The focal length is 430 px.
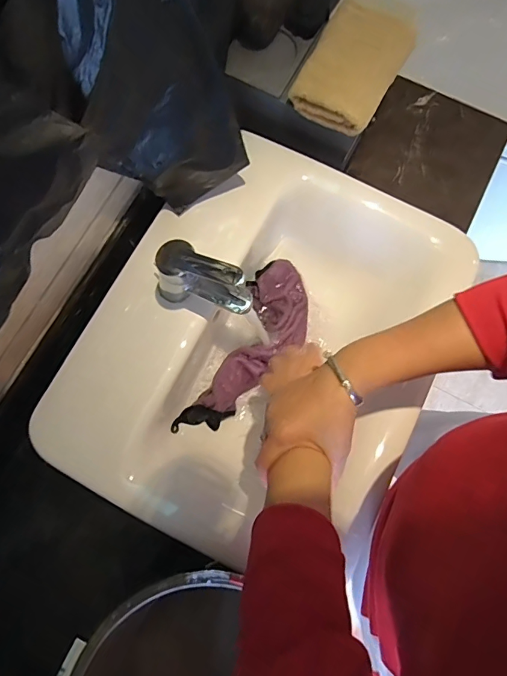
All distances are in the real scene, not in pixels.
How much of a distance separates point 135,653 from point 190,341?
1.327 ft

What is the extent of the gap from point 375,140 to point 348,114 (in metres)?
0.213

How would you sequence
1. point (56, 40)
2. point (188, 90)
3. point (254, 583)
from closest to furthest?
point (254, 583) < point (56, 40) < point (188, 90)

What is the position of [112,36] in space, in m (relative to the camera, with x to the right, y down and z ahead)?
(-0.119, -0.256, 0.364)

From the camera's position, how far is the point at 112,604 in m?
0.574

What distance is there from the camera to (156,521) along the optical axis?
1.692ft

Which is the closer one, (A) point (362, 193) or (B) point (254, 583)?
(B) point (254, 583)

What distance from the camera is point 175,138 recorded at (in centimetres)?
48.2

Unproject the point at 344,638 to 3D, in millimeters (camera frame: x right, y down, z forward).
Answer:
(61, 203, 289)

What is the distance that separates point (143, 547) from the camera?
24.11 inches

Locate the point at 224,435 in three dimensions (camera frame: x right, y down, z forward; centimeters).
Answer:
(-4.2, 14.2, 62.6)

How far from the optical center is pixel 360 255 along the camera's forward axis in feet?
2.178

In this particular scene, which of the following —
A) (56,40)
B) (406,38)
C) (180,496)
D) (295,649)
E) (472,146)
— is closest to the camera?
(295,649)

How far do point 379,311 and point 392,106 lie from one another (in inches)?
15.65

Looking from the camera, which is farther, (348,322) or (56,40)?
(348,322)

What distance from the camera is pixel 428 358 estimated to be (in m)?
0.383

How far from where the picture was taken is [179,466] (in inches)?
22.03

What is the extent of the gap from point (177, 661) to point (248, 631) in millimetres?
402

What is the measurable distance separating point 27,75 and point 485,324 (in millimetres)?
414

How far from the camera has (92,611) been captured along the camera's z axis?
56.9 centimetres

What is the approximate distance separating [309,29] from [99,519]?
79.0 centimetres

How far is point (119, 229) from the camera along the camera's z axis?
2.004 feet

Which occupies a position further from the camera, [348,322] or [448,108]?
[448,108]
